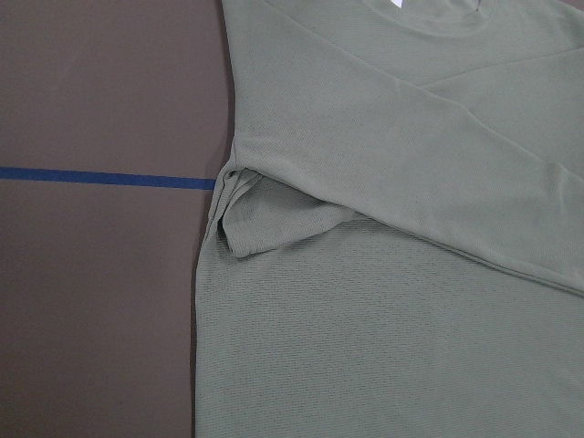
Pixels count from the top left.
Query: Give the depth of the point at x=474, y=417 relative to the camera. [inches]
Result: About 14.5 inches
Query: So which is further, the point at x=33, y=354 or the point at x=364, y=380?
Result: The point at x=364, y=380
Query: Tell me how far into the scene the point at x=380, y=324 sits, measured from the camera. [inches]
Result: About 14.7 inches
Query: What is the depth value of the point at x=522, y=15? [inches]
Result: About 20.6 inches
